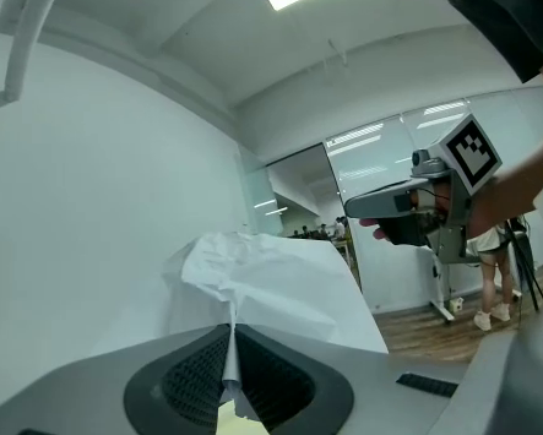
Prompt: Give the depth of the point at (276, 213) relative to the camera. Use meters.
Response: 2.65

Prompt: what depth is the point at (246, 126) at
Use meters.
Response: 2.72

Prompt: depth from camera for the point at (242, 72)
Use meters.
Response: 2.26

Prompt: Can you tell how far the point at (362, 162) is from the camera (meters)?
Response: 2.21

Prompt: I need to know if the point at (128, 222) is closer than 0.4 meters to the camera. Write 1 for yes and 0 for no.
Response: 0

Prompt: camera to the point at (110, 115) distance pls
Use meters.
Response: 0.79

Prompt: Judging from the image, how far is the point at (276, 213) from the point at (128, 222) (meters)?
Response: 2.05

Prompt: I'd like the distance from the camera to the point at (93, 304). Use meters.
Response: 0.49

